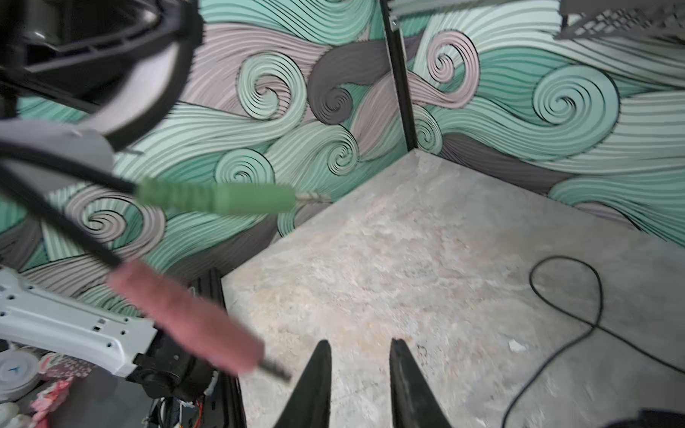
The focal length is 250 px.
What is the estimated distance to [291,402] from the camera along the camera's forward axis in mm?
66

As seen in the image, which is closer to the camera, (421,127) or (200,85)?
(200,85)

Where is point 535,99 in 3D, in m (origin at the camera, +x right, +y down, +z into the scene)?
(0.392, -0.218, 0.484)

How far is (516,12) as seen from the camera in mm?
437

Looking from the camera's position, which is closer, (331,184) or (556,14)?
(556,14)

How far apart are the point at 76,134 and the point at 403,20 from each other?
0.78 metres

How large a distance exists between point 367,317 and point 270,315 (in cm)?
22.2

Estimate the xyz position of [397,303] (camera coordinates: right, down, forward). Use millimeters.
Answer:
(107, 160, 485)

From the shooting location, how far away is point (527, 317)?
1.277 ft

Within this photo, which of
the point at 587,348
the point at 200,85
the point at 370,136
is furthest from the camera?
the point at 370,136

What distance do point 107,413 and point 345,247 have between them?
1.820 ft

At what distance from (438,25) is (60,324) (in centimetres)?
84.2

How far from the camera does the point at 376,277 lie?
545mm

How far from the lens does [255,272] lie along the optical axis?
68.8 cm

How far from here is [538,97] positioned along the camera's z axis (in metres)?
0.48

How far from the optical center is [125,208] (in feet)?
2.00

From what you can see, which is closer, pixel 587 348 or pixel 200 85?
pixel 587 348

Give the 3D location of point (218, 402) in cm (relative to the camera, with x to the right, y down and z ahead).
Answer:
(-20.9, 30.2, 46.1)

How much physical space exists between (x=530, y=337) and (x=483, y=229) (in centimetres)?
22.0

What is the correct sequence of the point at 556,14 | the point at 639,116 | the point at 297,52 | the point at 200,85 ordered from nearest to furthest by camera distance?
the point at 639,116, the point at 556,14, the point at 200,85, the point at 297,52

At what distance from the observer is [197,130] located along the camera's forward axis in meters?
0.61

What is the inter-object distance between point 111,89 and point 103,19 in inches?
1.61

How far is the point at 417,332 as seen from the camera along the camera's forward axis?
1.423 ft
